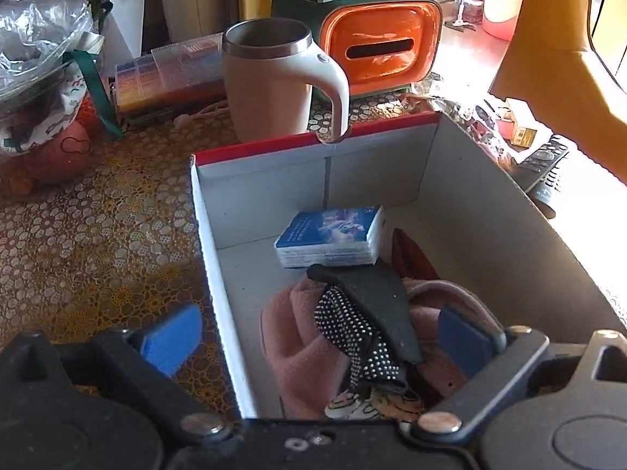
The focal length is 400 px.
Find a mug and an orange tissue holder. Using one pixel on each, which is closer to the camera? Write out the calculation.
Mug: at (271, 81), depth ≈ 35.7 cm
Orange tissue holder: at (378, 44), depth ≈ 45.7 cm
Depths: 35.7 < 45.7
Closer: mug
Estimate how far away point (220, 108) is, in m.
0.495
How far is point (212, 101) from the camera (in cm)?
49.3
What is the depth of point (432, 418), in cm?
6.1
